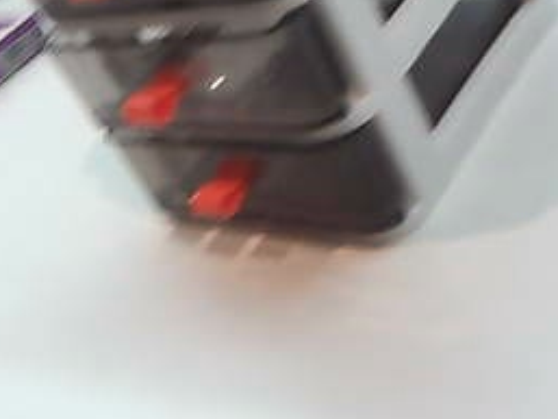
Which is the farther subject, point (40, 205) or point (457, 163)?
point (40, 205)

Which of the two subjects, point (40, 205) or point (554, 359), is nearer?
point (554, 359)

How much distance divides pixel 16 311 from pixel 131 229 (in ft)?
0.203

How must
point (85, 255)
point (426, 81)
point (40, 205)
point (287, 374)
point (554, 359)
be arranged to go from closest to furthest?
point (554, 359), point (287, 374), point (426, 81), point (85, 255), point (40, 205)

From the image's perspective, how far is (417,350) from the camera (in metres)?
0.323

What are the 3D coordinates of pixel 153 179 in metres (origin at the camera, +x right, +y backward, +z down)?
(-0.053, -0.416, -0.013)

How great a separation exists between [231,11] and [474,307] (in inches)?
4.85

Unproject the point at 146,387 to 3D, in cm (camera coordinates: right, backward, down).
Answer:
(-4.8, -36.0, 6.3)

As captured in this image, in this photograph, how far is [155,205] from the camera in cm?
43.3

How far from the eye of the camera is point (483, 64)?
0.406 metres

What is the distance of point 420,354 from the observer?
32.1 centimetres

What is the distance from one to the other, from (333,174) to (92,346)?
0.121 m

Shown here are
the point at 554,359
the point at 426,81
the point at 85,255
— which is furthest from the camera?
the point at 85,255

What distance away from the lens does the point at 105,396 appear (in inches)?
14.40

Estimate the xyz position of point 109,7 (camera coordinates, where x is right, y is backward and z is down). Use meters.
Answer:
(-0.061, -0.350, -0.073)

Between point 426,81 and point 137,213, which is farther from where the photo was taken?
point 137,213

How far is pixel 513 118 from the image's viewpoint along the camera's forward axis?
39.9cm

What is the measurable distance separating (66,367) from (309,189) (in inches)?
4.67

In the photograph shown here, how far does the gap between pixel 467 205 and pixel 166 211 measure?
0.450ft

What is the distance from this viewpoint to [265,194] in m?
0.382

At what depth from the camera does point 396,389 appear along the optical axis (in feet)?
1.032

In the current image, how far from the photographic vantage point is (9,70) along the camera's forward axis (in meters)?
0.666

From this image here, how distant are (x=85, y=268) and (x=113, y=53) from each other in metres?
0.114
